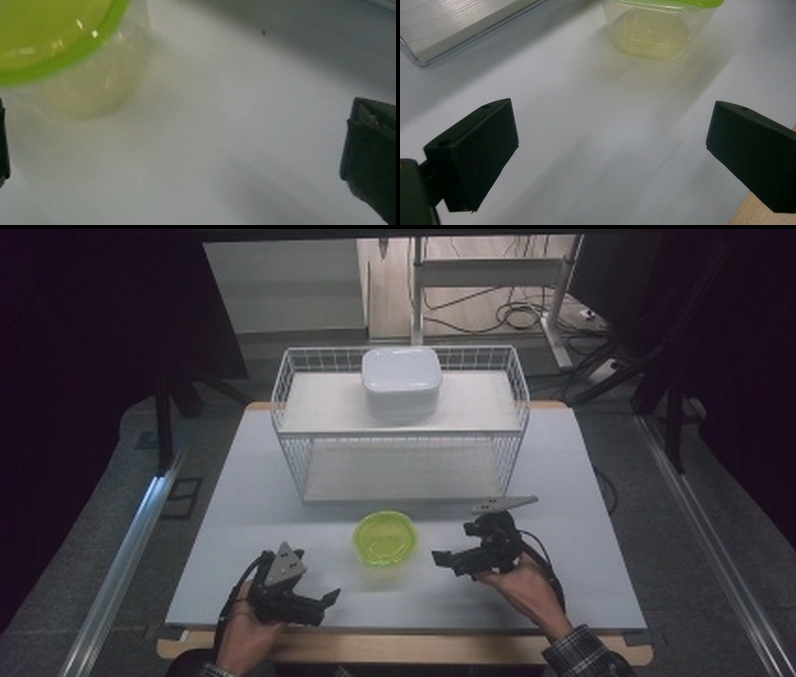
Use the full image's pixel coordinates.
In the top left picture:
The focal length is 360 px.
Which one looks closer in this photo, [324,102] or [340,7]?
[324,102]

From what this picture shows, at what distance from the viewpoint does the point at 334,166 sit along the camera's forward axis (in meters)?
0.156

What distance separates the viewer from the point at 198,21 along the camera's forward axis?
0.669ft

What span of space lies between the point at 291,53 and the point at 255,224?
8.4cm

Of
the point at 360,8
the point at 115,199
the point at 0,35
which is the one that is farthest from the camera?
the point at 360,8

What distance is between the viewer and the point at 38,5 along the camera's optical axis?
15.1 centimetres

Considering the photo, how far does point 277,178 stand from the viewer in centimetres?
15.8

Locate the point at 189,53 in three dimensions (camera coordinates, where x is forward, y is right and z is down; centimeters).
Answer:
(19.5, -0.5, -3.2)

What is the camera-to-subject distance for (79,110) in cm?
19.1

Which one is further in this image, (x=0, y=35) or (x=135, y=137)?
(x=135, y=137)

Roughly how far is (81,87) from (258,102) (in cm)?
9.8

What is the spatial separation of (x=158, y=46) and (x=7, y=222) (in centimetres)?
12.2

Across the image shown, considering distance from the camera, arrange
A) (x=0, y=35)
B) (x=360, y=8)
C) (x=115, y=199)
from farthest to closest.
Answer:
(x=360, y=8) > (x=115, y=199) > (x=0, y=35)

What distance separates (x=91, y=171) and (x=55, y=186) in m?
0.020

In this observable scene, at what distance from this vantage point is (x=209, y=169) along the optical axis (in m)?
0.164

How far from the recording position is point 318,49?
0.182 m

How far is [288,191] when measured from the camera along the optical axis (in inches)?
6.09

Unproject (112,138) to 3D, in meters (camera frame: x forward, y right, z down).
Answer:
(0.179, -0.044, 0.013)

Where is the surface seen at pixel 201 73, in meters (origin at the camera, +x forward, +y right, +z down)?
(0.188, 0.001, -0.021)

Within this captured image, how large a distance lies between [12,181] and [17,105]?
4.8 centimetres

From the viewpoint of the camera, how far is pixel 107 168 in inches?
6.80

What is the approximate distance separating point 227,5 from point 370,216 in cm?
12.4

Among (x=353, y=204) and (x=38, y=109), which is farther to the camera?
(x=38, y=109)
